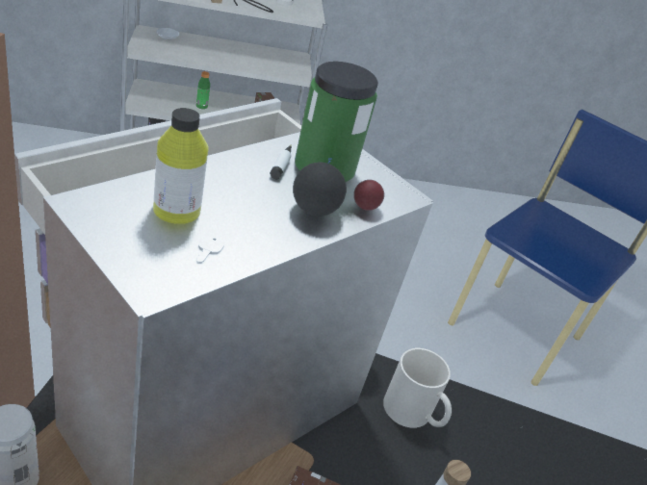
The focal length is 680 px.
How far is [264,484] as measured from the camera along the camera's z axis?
103.8 cm

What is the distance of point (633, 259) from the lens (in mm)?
2513

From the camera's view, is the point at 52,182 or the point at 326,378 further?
the point at 326,378

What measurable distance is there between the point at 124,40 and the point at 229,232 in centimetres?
184.1

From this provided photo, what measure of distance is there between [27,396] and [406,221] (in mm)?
1225

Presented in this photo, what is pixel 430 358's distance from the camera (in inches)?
46.98

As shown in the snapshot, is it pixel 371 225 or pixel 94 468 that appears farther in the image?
pixel 94 468

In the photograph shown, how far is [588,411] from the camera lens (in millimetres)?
2518

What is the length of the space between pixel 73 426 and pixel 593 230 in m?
2.172

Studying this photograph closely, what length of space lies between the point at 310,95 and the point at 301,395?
44.9 centimetres

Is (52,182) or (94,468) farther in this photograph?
(94,468)

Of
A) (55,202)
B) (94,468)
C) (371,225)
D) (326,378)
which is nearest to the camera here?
(55,202)

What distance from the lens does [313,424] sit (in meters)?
1.127

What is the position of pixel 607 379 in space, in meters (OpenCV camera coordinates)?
(1.090, 0.528, 2.670)

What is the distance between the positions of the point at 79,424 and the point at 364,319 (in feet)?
1.417

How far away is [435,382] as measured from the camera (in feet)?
3.948

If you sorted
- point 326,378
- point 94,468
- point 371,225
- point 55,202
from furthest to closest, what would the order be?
point 326,378 > point 94,468 > point 371,225 > point 55,202

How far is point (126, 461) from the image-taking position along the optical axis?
0.824 m

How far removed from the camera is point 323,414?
3.707 ft

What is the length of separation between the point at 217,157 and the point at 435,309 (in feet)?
6.548

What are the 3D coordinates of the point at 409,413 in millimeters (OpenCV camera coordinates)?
(146, 291, 1164)

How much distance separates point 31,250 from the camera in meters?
2.547

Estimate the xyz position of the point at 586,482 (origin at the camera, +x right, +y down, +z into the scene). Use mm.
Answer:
(447, 408, 1178)
